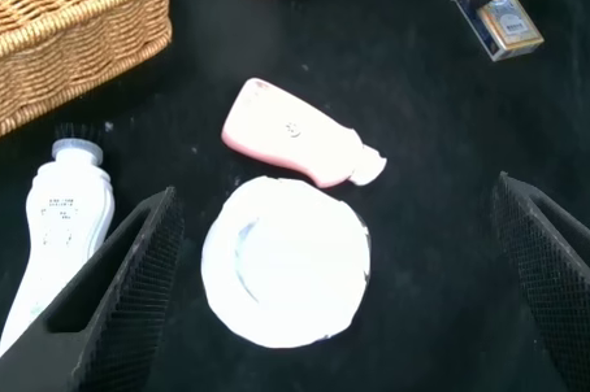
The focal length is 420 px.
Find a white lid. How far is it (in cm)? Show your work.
Pixel: (369, 166)
Edge pixels: (362, 184), (376, 150)
Size in the image = √((376 - 362)² + (184 - 150)²) = 37 px
True size ≈ 2.7 cm
Distance = focal length · true size / size in the image = 420 · 2.7 / 37 = 30.6 cm
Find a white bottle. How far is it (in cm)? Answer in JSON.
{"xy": [69, 197], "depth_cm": 21.7}
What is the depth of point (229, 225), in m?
0.24
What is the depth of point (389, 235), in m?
0.31
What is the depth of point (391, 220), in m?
0.31
